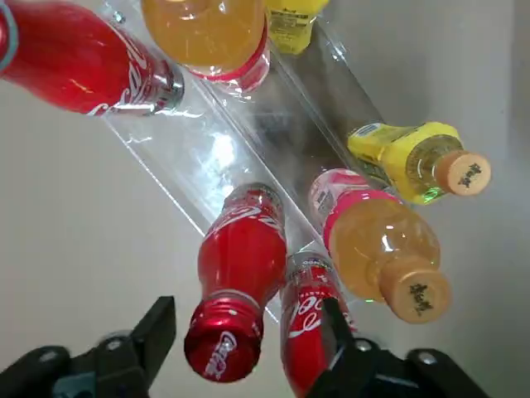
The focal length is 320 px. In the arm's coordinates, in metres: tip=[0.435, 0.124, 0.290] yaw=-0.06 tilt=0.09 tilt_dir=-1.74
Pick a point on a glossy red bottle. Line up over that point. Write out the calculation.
Glossy red bottle: at (243, 250)
Spot straight below the gripper: (249, 307)
Gap right in the image ≈ -0.003 m
Gap up in the image ≈ 0.027 m
Image right, in the arm's axes = (cos(yaw), sin(yaw)) = (cos(-0.06), sin(-0.06)) = (0.998, -0.060)
Image up, in the arm's axes = (-sin(yaw), cos(yaw)) = (0.060, 0.998)
Move = gap right * image right + gap up * image up = -0.003 * (0.998, -0.060) + 0.027 * (0.060, 0.998) = (-0.001, 0.027) m
Target = tip + move = (0.435, 0.124) + (-0.001, 0.027) = (0.434, 0.151) m
Distance to move = sqrt((-0.001)^2 + 0.027^2) = 0.027 m
Already lined up (within 0.02 m)? 0.027 >= 0.02, so no
